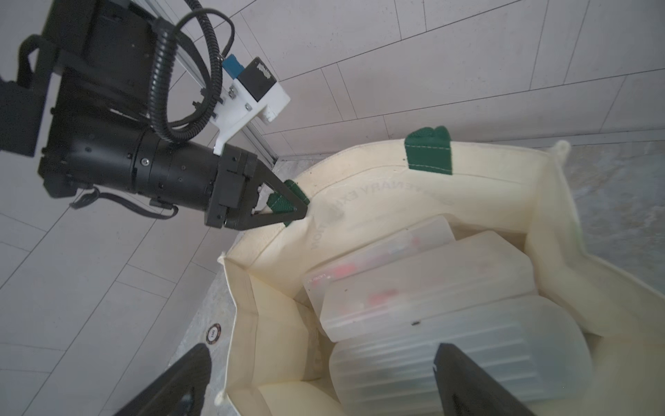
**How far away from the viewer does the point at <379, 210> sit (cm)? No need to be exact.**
Its depth is about 26 centimetres.

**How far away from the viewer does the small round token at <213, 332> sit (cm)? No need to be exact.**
Its depth is about 53 centimetres.

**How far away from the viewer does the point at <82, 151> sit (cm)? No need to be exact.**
Its depth is about 17 centimetres.

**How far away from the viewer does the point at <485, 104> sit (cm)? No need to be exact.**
Its depth is about 40 centimetres.

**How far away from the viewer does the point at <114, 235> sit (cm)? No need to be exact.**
Its depth is about 51 centimetres.

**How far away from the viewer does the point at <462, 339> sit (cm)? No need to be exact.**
Its depth is about 20 centimetres.

